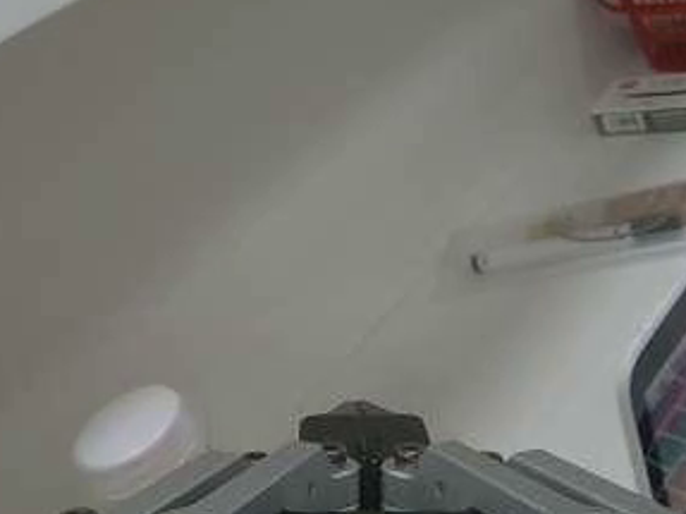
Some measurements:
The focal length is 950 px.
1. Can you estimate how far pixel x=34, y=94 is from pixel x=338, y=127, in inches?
8 in.
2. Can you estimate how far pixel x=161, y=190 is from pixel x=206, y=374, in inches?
4 in.
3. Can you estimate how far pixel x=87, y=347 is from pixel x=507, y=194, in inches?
14 in.
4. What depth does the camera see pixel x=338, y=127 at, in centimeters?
59 cm.
